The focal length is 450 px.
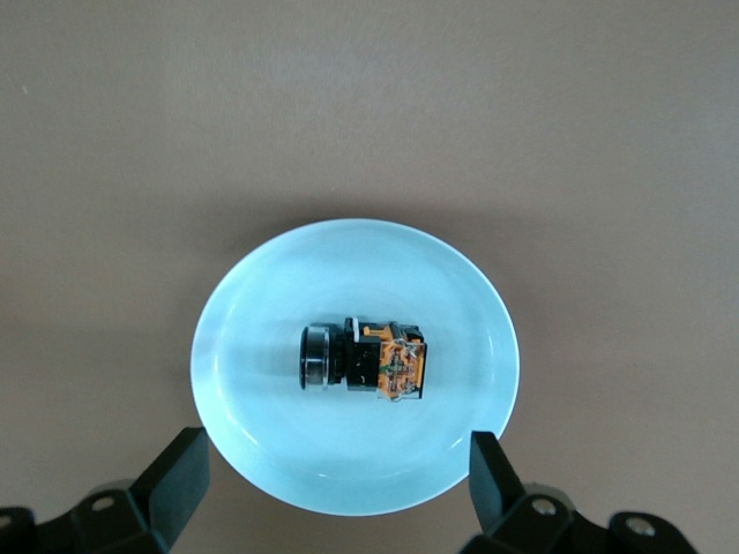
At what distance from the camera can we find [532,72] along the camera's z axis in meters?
0.230

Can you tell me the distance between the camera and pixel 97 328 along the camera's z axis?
0.258 meters

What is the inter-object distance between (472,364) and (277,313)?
11.9 centimetres

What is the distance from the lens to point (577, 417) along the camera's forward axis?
283 mm

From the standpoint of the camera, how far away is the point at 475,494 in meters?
0.139

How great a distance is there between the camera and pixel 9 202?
0.238 m

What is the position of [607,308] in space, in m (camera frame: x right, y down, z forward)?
(0.141, 0.018, 0.265)

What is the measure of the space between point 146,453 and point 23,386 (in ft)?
0.268

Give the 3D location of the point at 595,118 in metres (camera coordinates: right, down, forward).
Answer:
(0.119, -0.086, 0.237)

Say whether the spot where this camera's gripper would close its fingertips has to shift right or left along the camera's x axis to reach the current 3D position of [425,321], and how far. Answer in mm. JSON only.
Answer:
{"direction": "right", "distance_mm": 42}

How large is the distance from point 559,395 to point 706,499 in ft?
0.447

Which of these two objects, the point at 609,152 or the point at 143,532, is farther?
the point at 609,152

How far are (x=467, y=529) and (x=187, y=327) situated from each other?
0.747 ft

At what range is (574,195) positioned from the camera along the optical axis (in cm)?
24.8

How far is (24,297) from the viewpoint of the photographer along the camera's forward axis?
0.825 ft

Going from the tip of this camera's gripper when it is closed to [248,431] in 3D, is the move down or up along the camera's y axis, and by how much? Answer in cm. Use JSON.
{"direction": "down", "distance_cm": 3.3}

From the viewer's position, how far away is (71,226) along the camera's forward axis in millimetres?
242

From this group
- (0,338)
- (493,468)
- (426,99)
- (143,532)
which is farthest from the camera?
(0,338)

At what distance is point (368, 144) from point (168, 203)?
0.113 metres

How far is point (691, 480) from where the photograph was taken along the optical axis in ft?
0.978

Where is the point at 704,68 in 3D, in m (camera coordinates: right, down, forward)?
(0.174, -0.110, 0.232)

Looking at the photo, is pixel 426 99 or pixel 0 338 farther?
pixel 0 338

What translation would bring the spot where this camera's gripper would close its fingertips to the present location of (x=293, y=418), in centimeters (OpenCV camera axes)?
(-3.8, 2.7, 11.2)

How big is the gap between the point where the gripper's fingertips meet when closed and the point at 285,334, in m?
0.109

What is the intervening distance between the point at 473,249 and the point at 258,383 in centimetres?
15.0

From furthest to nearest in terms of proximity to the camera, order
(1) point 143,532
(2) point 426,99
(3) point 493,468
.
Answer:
(2) point 426,99
(3) point 493,468
(1) point 143,532
